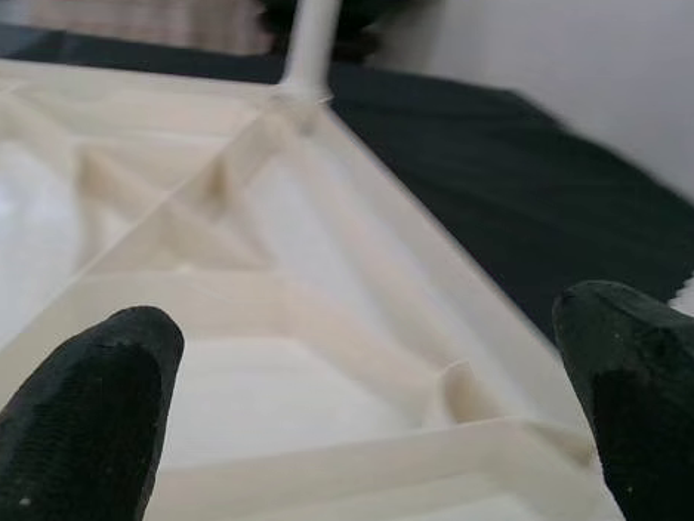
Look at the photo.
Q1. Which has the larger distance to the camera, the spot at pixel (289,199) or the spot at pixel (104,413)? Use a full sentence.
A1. Comparing how far the spot at pixel (289,199) and the spot at pixel (104,413) are from the camera, the farther is the spot at pixel (289,199).

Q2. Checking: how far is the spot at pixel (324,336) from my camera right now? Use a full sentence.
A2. Seen from the camera, the spot at pixel (324,336) lies at a depth of 28.1 centimetres.

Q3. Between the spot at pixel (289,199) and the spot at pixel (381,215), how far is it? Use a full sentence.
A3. A string stretched from the spot at pixel (381,215) to the spot at pixel (289,199) would measure 6.3 centimetres.

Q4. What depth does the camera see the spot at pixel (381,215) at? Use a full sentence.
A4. From where the picture was taken, the spot at pixel (381,215) is about 38.5 centimetres away.

